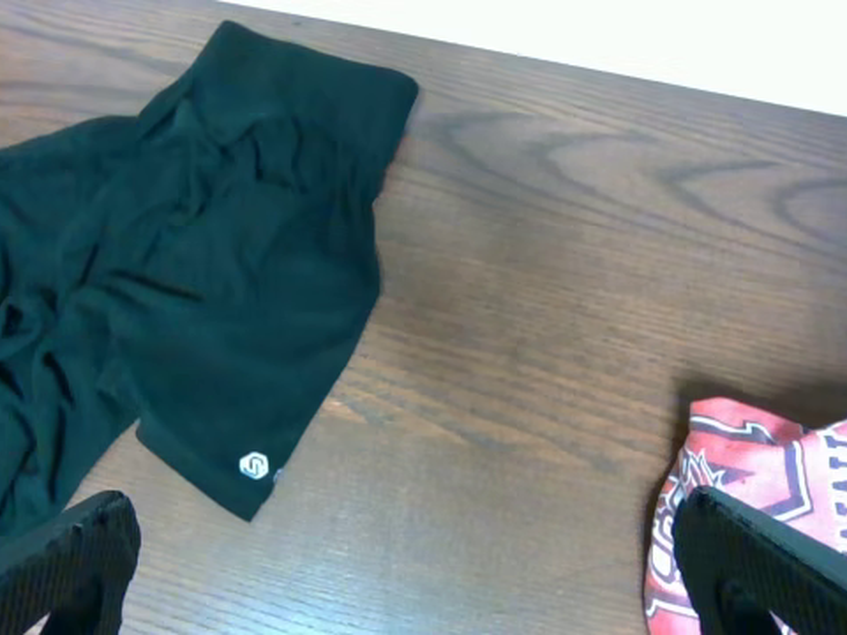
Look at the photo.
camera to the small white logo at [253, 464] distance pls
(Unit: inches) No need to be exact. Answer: Somewhere near 15 inches.
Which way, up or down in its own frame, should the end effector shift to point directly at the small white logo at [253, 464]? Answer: In the tool frame, pointing straight at the small white logo at [253, 464] requires the gripper to move down.
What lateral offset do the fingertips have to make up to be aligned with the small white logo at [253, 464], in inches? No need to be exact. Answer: For the small white logo at [253, 464]: 4 inches to the left.
